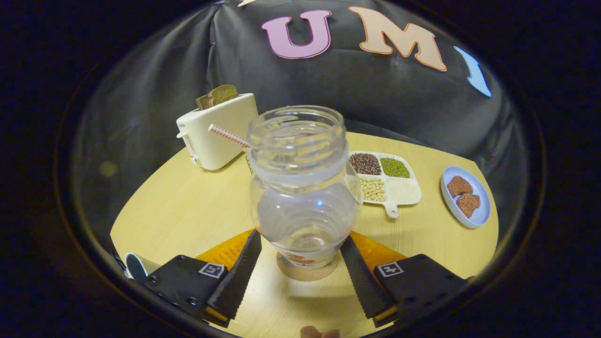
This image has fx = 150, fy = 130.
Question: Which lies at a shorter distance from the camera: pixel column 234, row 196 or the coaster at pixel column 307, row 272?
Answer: The coaster at pixel column 307, row 272

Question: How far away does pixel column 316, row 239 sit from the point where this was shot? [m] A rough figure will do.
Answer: 0.08 m

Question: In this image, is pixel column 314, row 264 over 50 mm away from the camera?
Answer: Yes

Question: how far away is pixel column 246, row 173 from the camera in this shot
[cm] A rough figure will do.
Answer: 32 cm

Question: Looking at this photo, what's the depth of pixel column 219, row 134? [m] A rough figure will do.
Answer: 0.18 m

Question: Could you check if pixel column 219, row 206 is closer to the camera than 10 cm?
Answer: No

